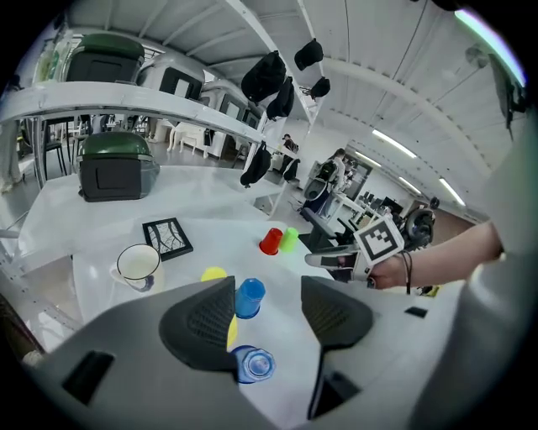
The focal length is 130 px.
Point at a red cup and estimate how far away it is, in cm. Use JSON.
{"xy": [270, 243], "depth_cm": 41.2}
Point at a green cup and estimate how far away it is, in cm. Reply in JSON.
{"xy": [290, 238], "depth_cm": 44.9}
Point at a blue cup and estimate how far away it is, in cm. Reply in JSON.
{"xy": [249, 296], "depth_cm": 20.9}
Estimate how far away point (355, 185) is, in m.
4.828
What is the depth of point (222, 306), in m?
0.085
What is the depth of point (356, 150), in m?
4.107
